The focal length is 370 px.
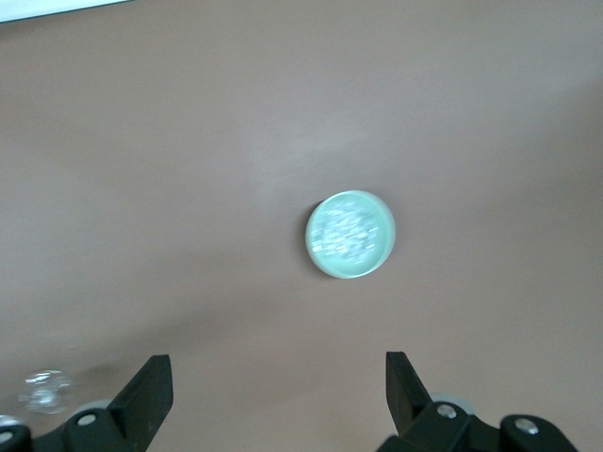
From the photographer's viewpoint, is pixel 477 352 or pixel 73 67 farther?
pixel 477 352

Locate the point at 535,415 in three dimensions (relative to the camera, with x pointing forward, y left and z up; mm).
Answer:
(702, -451, -366)

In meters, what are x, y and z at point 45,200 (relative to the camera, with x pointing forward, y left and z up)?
(0.543, 0.388, 0.041)

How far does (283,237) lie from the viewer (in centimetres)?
60.1

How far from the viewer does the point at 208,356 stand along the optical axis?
1.956 feet

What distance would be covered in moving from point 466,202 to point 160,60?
1.835ft

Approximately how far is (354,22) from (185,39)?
0.27 m

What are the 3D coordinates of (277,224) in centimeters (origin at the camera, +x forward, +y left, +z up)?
(59.8, 4.3, 0.5)

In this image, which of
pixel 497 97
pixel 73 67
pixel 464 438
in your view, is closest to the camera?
pixel 464 438

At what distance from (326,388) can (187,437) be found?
9.66 inches

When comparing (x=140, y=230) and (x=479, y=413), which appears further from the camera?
(x=479, y=413)

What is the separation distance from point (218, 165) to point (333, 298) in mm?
291

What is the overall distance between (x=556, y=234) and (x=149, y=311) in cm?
73.8

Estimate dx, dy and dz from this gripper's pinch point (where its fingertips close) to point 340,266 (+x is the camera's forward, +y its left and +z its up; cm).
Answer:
(42.3, -7.0, -0.4)

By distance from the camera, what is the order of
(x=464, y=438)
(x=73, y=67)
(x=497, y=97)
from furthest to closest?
(x=497, y=97)
(x=73, y=67)
(x=464, y=438)

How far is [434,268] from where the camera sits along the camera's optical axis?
64.6cm

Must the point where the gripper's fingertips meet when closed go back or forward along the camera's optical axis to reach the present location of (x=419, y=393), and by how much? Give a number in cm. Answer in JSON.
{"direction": "back", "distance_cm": 4.9}

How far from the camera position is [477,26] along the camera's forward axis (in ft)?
2.06

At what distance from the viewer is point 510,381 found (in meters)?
0.69

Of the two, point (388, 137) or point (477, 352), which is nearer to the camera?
point (388, 137)

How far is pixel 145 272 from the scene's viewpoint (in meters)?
0.57

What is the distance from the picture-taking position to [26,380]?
55.6cm

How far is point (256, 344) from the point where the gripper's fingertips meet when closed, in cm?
46.8

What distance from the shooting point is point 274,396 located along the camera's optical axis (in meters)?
0.62

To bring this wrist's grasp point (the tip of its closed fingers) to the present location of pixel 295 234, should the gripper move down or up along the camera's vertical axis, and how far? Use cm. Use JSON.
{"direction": "up", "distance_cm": 4.7}

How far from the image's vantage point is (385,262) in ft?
2.07

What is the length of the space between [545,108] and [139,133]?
704 mm
